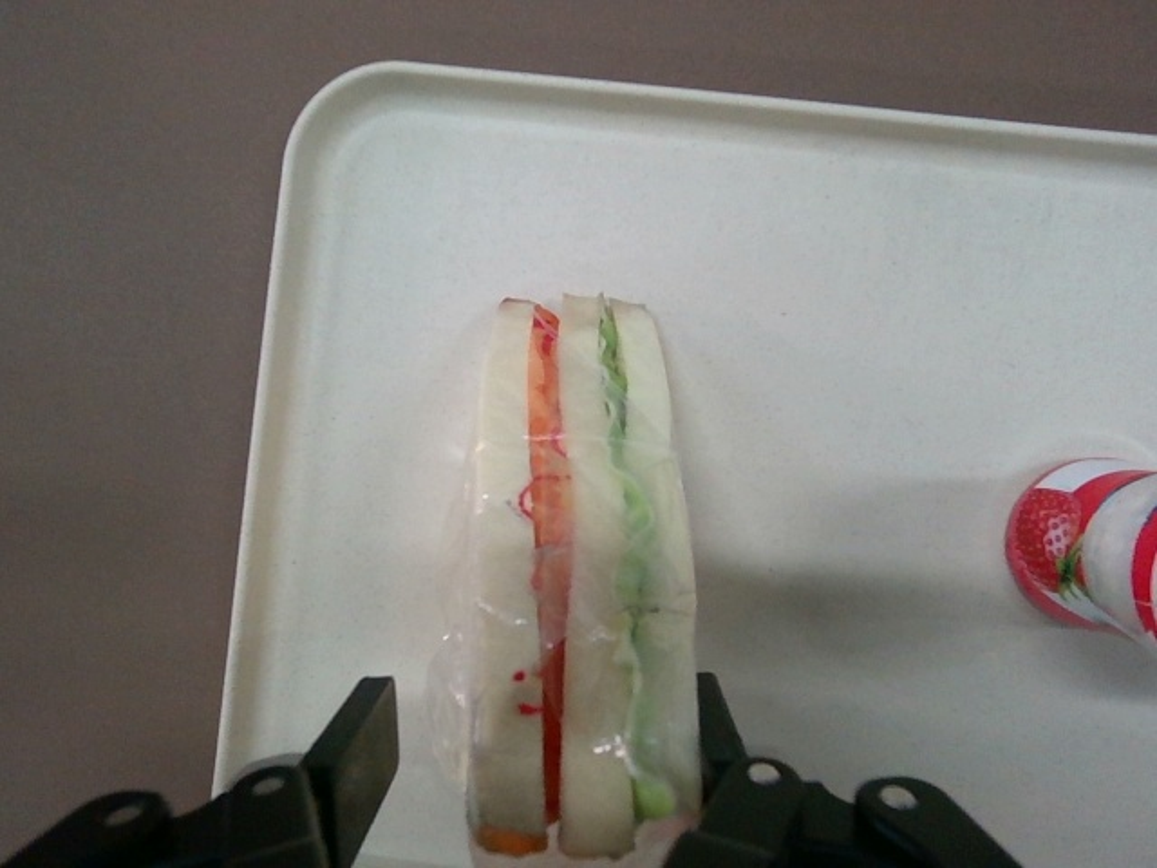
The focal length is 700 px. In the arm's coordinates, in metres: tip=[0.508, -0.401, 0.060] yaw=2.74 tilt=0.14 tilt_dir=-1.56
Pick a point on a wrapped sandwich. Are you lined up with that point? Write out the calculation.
Wrapped sandwich: pixel (570, 579)
Spot straight below the gripper: (531, 669)
Offset right in the picture ≈ 0.012 m
Offset up in the picture ≈ 0.027 m
Picture right, in the arm's axes = (cos(yaw), sin(yaw)) = (cos(2.74), sin(2.74)) = (-0.920, 0.391)
Picture up, in the arm's axes = (-sin(yaw), cos(yaw)) = (-0.391, -0.920)
Move = offset right × picture right + offset up × picture up = 0.012 × (-0.920, 0.391) + 0.027 × (-0.391, -0.920) = (-0.022, -0.020) m
New position = tip + move = (0.508, -0.401) + (-0.022, -0.020) = (0.486, -0.421) m
Distance to move = √((-0.022)² + (-0.020)²) = 0.030 m
Lined up (within 0.02 m)? 0.030 ≥ 0.02, so no
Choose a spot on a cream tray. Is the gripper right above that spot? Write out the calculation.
Cream tray: pixel (868, 273)
Spot straight below the gripper: (531, 669)
Offset right in the picture ≈ 0.097 m
Offset up in the picture ≈ 0.100 m
Picture right, in the arm's axes = (cos(yaw), sin(yaw)) = (cos(2.74), sin(2.74)) = (-0.920, 0.391)
Picture up, in the arm's axes = (-sin(yaw), cos(yaw)) = (-0.391, -0.920)
Move = offset right × picture right + offset up × picture up = 0.097 × (-0.920, 0.391) + 0.100 × (-0.391, -0.920) = (-0.128, -0.054) m
New position = tip + move = (0.508, -0.401) + (-0.128, -0.054) = (0.380, -0.455) m
Distance to move = √((-0.128)² + (-0.054)²) = 0.139 m
Lined up (within 0.02 m)? 0.139 ≥ 0.02, so no
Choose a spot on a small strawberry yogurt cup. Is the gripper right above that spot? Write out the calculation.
Small strawberry yogurt cup: pixel (1087, 563)
Spot straight below the gripper: (531, 669)
Offset right in the picture ≈ 0.136 m
Offset up in the picture ≈ 0.021 m
Picture right, in the arm's axes = (cos(yaw), sin(yaw)) = (cos(2.74), sin(2.74)) = (-0.920, 0.391)
Picture up, in the arm's axes = (-sin(yaw), cos(yaw)) = (-0.391, -0.920)
Move = offset right × picture right + offset up × picture up = 0.136 × (-0.920, 0.391) + 0.021 × (-0.391, -0.920) = (-0.133, 0.034) m
New position = tip + move = (0.508, -0.401) + (-0.133, 0.034) = (0.375, -0.367) m
Distance to move = √((-0.133)² + 0.034²) = 0.137 m
Lined up (within 0.02 m)? 0.137 ≥ 0.02, so no
